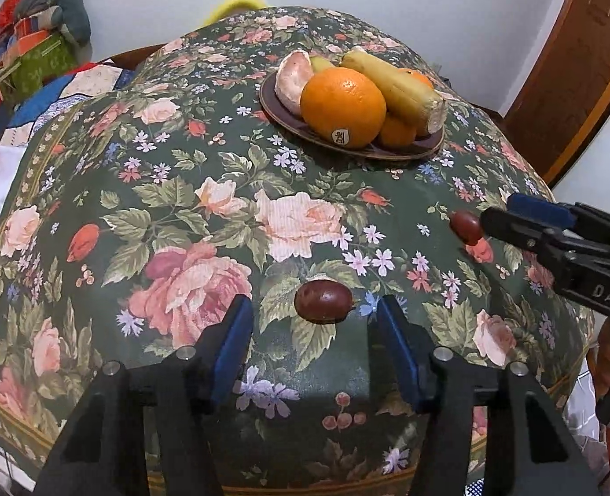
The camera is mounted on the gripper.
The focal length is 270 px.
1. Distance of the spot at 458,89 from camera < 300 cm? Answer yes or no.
yes
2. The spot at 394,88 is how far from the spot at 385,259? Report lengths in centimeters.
13.5
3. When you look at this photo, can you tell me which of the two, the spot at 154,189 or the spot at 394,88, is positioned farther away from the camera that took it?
spot at 394,88
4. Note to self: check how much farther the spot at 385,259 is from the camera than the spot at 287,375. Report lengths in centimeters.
4.1
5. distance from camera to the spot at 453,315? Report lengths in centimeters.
13.4
